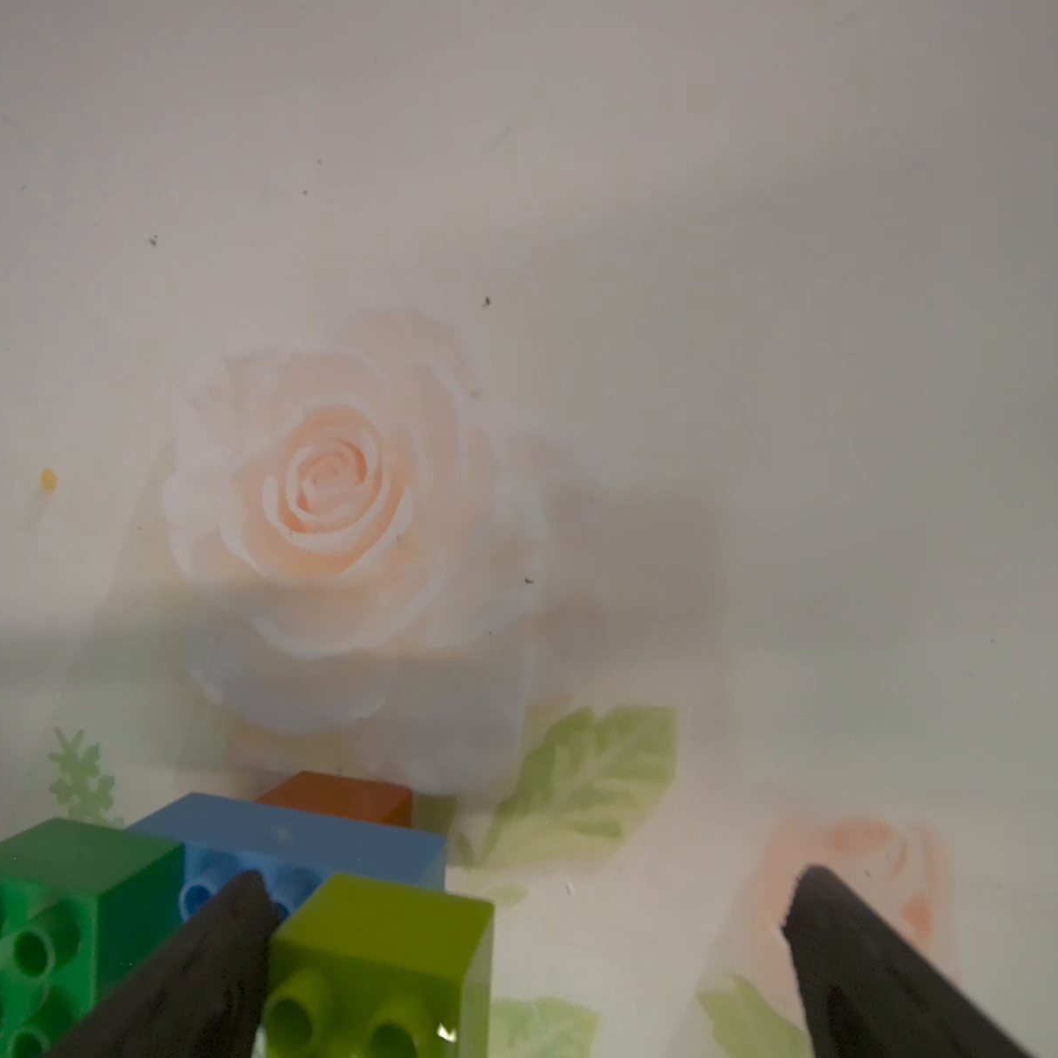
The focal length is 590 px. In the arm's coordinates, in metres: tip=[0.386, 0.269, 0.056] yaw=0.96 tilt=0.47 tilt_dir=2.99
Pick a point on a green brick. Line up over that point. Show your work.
Green brick: at (383, 953)
Spot straight below the gripper: (577, 771)
Error right in the image ~ -0.017 m
Error up in the image ~ -0.001 m
Image right, in the arm's axes = (cos(yaw), sin(yaw)) = (cos(0.96), sin(0.96)) = (0.574, 0.819)
Image up, in the arm's axes = (-sin(yaw), cos(yaw)) = (-0.819, 0.574)
Move = error right * image right + error up * image up = -0.017 * (0.574, 0.819) + (-0.001) * (-0.819, 0.574) = (-0.009, -0.014) m
Target = tip + move = (0.386, 0.269) + (-0.009, -0.014) = (0.377, 0.255) m
Distance to move = sqrt((-0.009)**2 + (-0.014)**2) = 0.017 m
Already lined up (within 0.02 m)? 0.017 < 0.02, so yes
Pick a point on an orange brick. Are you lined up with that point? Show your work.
Orange brick: at (331, 795)
Spot straight below the gripper: (577, 771)
Error right in the image ~ -0.061 m
Error up in the image ~ -0.009 m
Image right, in the arm's axes = (cos(yaw), sin(yaw)) = (cos(0.96), sin(0.96)) = (0.574, 0.819)
Image up, in the arm's axes = (-sin(yaw), cos(yaw)) = (-0.819, 0.574)
Move = error right * image right + error up * image up = -0.061 * (0.574, 0.819) + (-0.009) * (-0.819, 0.574) = (-0.028, -0.055) m
Target = tip + move = (0.386, 0.269) + (-0.028, -0.055) = (0.358, 0.214) m
Distance to move = sqrt((-0.028)**2 + (-0.055)**2) = 0.062 m
Lined up (within 0.02 m)? 0.062 >= 0.02, so no
